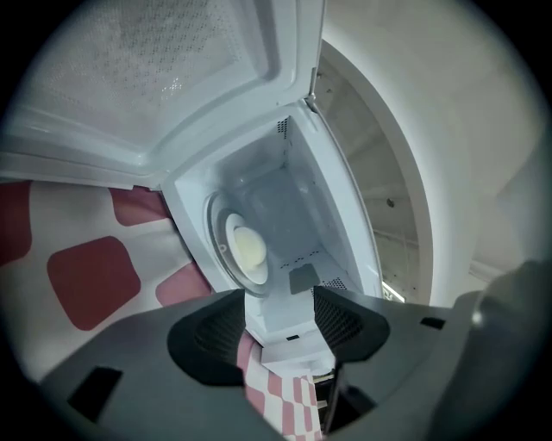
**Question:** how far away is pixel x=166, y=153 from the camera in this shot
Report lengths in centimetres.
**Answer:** About 10.3 cm.

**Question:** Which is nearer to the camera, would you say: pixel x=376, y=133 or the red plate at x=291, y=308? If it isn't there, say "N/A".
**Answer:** N/A

